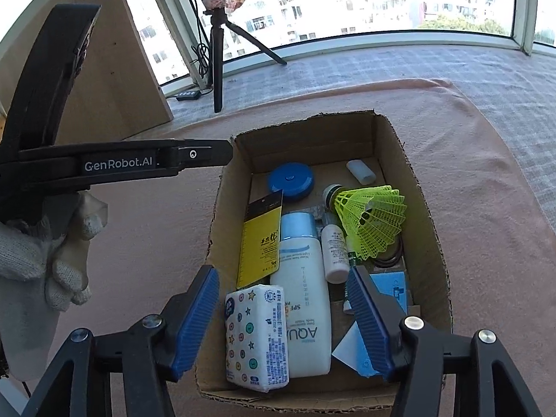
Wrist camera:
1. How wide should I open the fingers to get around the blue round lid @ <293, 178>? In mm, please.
49
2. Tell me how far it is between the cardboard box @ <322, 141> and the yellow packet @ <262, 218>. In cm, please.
10.8
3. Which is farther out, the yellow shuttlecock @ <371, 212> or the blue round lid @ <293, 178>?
blue round lid
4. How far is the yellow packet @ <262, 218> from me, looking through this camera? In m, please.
0.256
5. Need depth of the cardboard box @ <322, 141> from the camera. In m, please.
0.284
